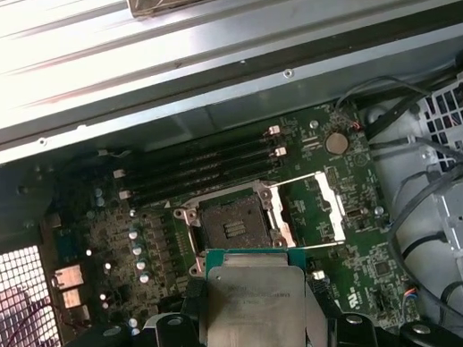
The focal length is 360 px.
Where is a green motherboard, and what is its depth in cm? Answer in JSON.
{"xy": [289, 181], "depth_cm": 33.0}
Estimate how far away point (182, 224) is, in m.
0.33
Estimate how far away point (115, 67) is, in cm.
37.0
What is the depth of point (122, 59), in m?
0.37
